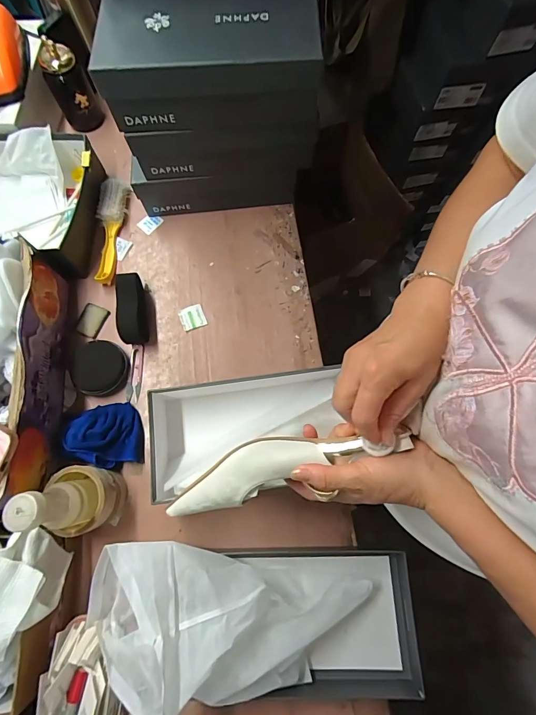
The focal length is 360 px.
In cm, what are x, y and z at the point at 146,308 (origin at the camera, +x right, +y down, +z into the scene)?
(-22.2, -9.1, 64.3)

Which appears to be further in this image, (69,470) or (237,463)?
(69,470)

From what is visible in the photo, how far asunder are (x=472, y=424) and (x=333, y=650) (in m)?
0.44

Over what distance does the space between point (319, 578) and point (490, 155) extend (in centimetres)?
56.4

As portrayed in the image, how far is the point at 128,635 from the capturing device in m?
0.44

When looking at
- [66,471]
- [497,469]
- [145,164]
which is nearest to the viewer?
[497,469]

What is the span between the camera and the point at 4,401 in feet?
1.76

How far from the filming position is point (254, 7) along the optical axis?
450 millimetres

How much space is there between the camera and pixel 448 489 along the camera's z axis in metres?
0.31

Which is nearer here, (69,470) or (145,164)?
(69,470)

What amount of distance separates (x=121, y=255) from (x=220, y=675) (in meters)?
0.67

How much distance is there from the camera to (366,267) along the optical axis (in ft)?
4.17

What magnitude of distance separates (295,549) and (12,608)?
358mm

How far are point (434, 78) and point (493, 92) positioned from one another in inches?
9.28

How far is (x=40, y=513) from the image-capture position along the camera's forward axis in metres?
0.40

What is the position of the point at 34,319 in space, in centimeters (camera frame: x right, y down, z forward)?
(-34.8, -5.7, 51.9)

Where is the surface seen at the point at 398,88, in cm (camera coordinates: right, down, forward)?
(36.4, -75.2, 96.9)

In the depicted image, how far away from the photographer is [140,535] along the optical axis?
556mm

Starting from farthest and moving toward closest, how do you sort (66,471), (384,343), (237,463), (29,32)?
(29,32) → (66,471) → (237,463) → (384,343)

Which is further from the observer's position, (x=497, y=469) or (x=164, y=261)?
(x=164, y=261)

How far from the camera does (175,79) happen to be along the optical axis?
44.1 cm

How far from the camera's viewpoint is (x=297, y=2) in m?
0.45

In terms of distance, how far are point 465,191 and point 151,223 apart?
56.3 centimetres
